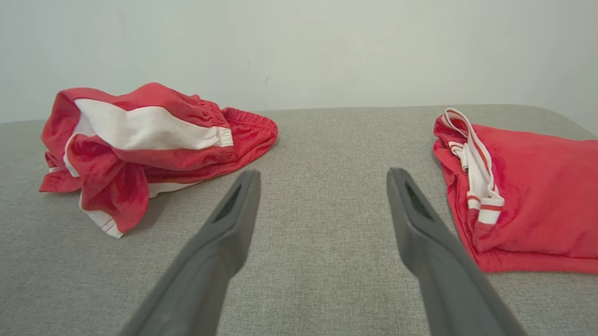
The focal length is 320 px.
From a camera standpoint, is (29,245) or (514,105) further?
(514,105)

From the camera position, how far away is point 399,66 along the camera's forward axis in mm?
617

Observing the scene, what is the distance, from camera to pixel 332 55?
626mm

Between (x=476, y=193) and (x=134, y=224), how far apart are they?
0.278 metres

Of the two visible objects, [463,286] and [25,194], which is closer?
[463,286]

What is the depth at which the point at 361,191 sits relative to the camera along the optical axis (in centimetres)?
28.6

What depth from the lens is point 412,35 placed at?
0.586 meters

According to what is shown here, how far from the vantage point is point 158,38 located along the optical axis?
654 millimetres

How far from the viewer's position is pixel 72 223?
0.967ft

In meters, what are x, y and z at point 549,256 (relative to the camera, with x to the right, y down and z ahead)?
(0.178, 0.064, 0.200)

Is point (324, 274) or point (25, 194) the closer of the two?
point (324, 274)

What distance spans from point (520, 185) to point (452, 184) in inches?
2.15

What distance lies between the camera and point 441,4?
0.552 meters

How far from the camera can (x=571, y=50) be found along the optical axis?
55.5 centimetres

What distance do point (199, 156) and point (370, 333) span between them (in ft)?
0.670

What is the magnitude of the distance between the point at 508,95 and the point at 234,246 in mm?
726

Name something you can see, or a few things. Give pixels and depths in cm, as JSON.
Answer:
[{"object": "garment", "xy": [140, 153], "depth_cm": 25.4}]

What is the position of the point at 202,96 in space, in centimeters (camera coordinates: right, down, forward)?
(-20.6, -15.6, 70.5)
